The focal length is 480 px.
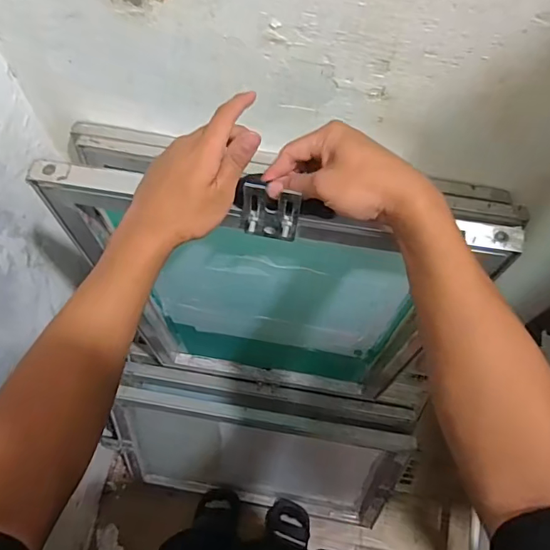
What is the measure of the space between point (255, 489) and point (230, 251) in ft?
3.17

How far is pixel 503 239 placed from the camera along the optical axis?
43.5cm

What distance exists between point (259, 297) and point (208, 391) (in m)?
0.43

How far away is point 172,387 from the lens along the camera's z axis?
1.05 metres

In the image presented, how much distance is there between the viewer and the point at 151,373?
1046mm

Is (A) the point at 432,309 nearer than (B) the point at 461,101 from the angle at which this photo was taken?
Yes

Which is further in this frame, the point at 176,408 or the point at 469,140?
the point at 176,408

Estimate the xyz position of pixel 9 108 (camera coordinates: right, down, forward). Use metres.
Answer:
(-0.387, -0.242, 0.697)

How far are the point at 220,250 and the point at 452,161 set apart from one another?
354mm

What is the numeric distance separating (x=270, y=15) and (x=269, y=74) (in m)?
0.08

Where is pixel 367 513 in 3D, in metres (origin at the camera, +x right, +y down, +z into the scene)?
(0.246, 0.636, 1.277)

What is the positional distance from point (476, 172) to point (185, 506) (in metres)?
1.19

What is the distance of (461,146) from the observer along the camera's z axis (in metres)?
0.65

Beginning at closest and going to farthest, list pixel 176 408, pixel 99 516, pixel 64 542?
pixel 176 408
pixel 64 542
pixel 99 516

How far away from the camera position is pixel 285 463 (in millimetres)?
1317

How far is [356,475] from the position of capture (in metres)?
1.29

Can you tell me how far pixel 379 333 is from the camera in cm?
74.8

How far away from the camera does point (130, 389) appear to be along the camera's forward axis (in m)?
1.02

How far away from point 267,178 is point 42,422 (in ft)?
0.86

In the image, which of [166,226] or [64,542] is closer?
[166,226]

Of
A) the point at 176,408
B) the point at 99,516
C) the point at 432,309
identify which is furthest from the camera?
the point at 99,516

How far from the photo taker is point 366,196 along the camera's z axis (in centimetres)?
36.9

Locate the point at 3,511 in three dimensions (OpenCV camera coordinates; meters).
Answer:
(-0.172, 0.149, 0.303)
